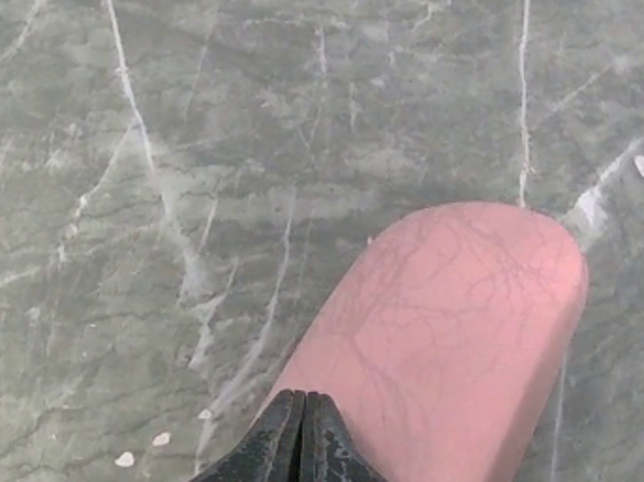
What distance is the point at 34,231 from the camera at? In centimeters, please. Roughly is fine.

Its depth is about 21cm.

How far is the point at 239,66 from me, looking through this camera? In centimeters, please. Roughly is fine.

The point at 239,66 sits about 24cm away.

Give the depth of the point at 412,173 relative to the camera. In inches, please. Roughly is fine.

It's 10in away.

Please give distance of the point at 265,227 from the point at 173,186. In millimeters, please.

Around 30mm.

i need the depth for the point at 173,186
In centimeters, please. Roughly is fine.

That's 22cm.

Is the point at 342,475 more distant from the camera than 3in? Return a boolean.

true

